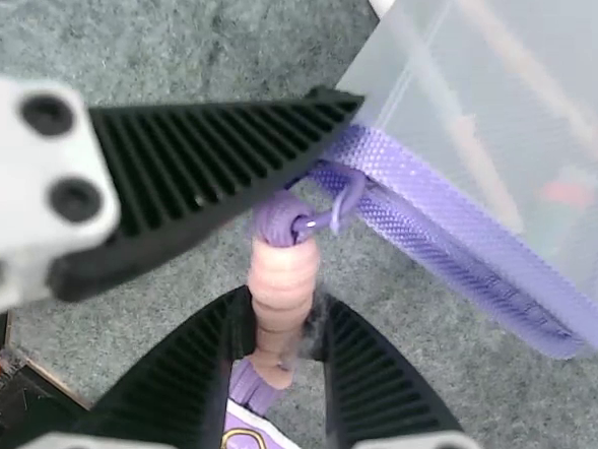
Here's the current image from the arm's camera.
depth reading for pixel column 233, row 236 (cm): 24.5
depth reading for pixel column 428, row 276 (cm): 24.7
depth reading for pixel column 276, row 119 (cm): 9.4
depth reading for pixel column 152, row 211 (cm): 7.0
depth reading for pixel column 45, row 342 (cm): 26.0
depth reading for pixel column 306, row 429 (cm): 26.8
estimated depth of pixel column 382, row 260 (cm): 24.6
